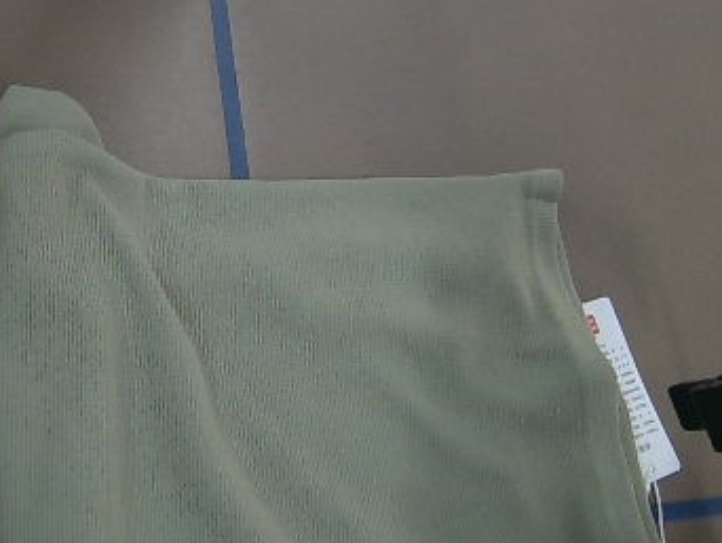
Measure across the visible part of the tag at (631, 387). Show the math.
True size ≈ 10.0 cm
Opposite edges: (599, 299), (664, 476)
Apparent size = √((664 - 599)² + (476 - 299)²) = 189 px
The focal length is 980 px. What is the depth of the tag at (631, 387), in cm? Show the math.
Distance = focal length × true size / apparent size = 980 × 10.0 / 189 = 51.9 cm
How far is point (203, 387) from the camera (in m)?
0.443
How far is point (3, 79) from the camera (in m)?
0.472
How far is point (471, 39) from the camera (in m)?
0.589
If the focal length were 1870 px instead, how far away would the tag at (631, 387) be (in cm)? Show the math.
Distance = focal length × true size / apparent size = 1870 × 10.0 / 189 = 98.9 cm
